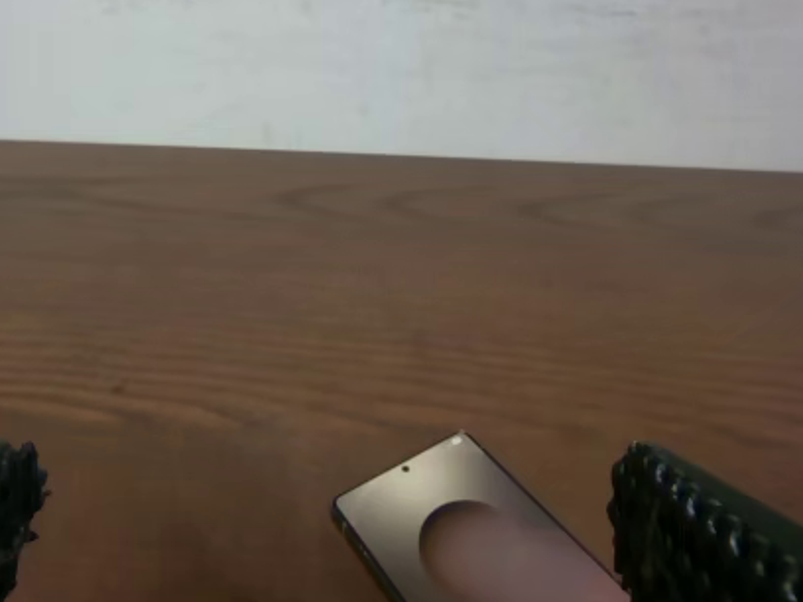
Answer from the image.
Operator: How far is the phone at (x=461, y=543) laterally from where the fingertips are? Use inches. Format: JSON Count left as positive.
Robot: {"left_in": -2}
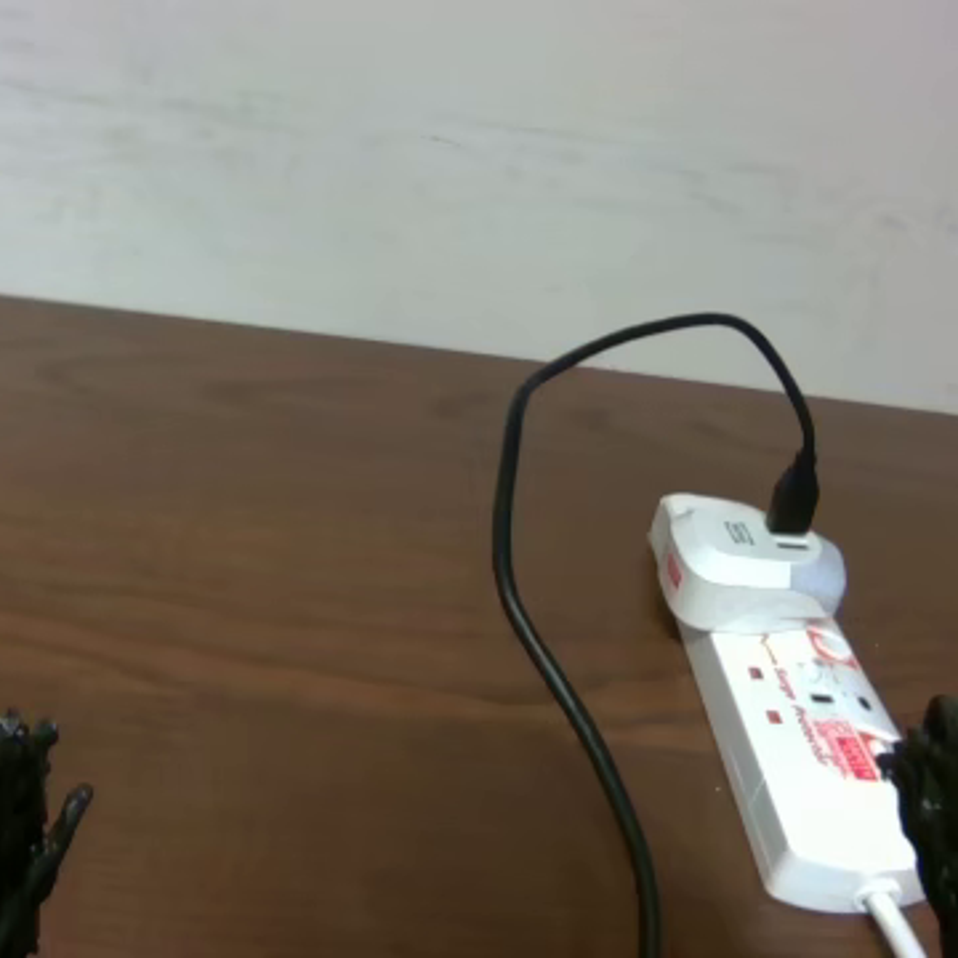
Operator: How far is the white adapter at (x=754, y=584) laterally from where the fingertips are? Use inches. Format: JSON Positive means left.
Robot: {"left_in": -5}
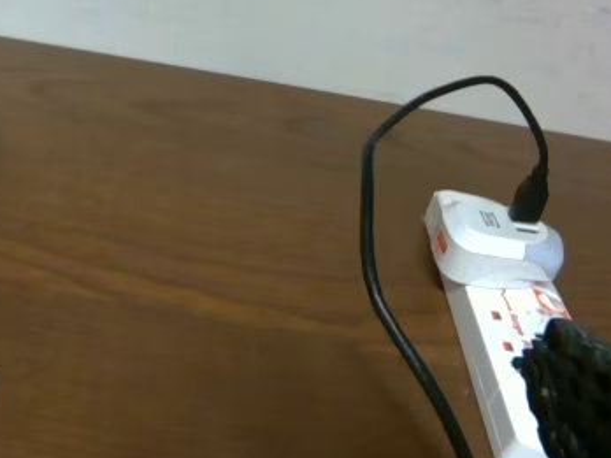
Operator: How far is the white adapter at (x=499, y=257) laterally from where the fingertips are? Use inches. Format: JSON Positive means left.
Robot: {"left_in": -6}
